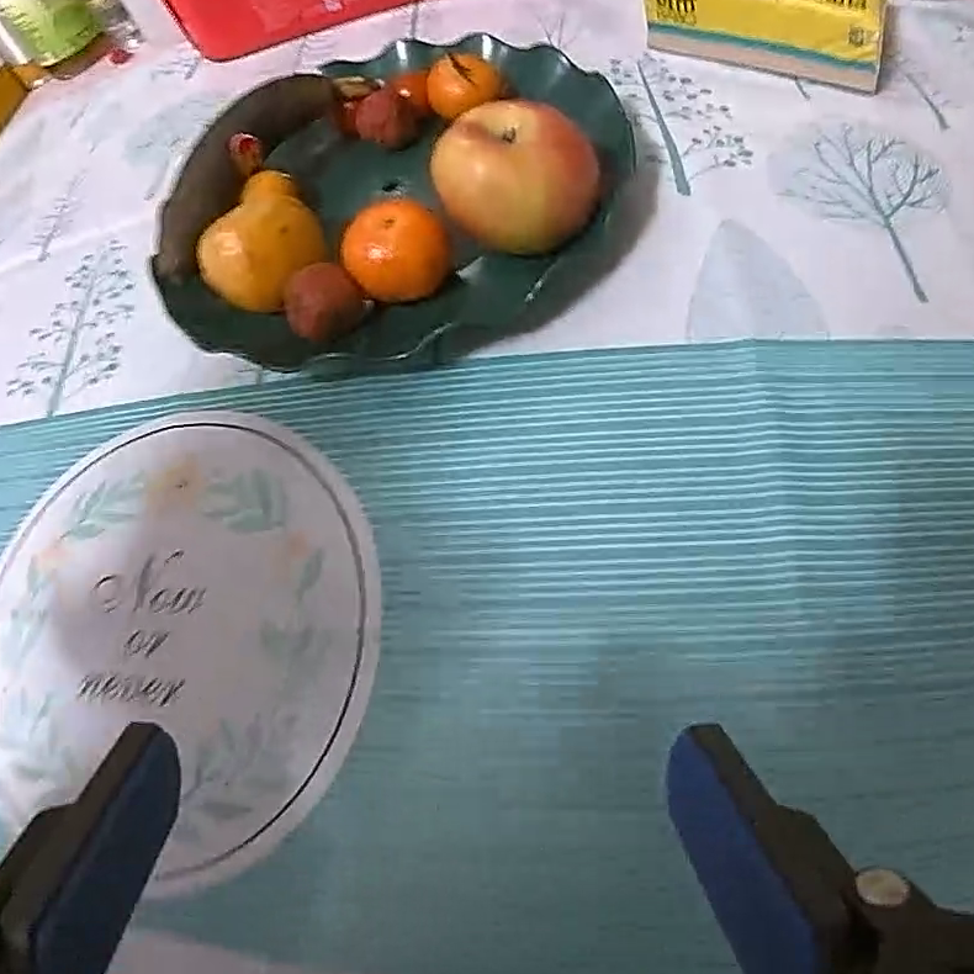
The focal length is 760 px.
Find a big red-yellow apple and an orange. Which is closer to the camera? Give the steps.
Big red-yellow apple: pixel (513, 167), depth ≈ 26.0 cm
Orange: pixel (396, 257), depth ≈ 29.0 cm
Comparison: 26.0 < 29.0
Closer to the camera: big red-yellow apple
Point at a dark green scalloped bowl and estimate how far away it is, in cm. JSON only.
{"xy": [485, 301], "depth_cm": 29.6}
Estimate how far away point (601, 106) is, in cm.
31.7
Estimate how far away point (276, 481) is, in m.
0.30
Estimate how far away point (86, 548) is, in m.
0.32
